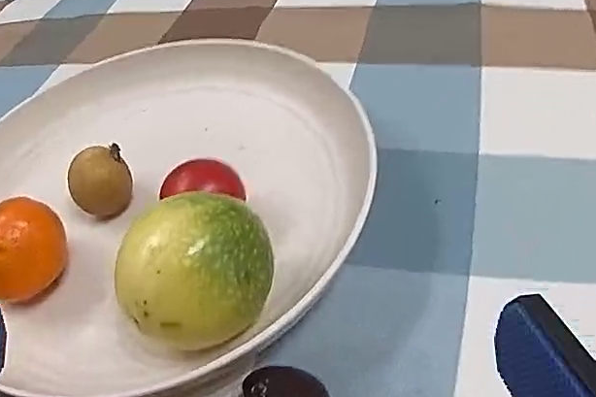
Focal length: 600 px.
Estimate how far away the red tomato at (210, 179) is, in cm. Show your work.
Physical span ≈ 2.8 cm
Endpoints: (166, 178), (241, 180)
Apparent span = √((241 − 166)² + (180 − 178)²) = 75 px
Distance from the camera = focal length × physical span / apparent span = 600 × 2.8 / 75 = 22.4 cm
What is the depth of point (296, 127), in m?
0.267
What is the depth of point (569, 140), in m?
0.231
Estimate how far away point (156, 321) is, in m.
0.167
